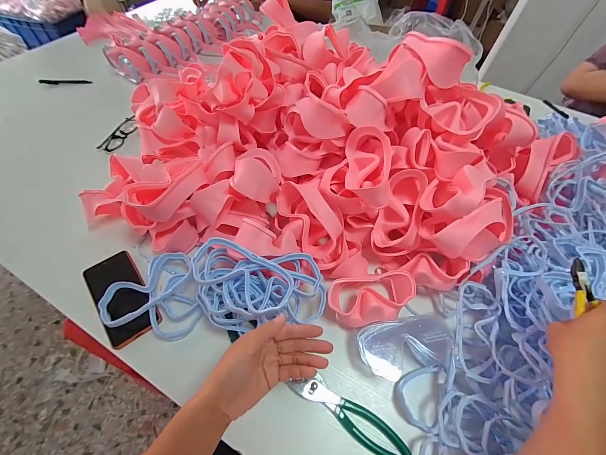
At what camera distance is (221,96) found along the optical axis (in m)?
0.51

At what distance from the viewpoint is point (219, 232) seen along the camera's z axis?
0.49 metres

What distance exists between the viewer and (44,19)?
1.89 metres

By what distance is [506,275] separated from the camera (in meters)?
0.44

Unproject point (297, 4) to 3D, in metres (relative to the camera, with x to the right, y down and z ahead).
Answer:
(-0.025, -0.973, 1.196)

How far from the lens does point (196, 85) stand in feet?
1.91

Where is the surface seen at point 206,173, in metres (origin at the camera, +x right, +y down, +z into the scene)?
(-0.180, -0.100, 0.508)

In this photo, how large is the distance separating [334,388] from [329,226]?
9.76 inches

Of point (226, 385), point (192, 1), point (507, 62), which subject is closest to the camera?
point (226, 385)

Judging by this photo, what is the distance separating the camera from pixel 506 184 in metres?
0.50

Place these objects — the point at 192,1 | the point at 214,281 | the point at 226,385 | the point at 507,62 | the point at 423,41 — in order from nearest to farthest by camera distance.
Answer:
the point at 226,385 → the point at 214,281 → the point at 423,41 → the point at 192,1 → the point at 507,62

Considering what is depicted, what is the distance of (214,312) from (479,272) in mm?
429

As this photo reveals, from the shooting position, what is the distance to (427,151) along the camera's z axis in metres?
0.47

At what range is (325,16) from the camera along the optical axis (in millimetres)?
1261

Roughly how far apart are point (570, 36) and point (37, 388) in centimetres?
276.3

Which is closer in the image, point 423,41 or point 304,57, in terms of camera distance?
point 423,41

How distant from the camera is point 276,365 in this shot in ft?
1.09

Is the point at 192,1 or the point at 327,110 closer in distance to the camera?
the point at 327,110

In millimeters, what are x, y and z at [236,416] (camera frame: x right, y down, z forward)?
(-72, 203, 295)

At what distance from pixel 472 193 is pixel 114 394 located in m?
1.38

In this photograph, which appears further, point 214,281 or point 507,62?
point 507,62

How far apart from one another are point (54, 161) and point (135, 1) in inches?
79.33

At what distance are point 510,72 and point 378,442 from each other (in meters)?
1.92
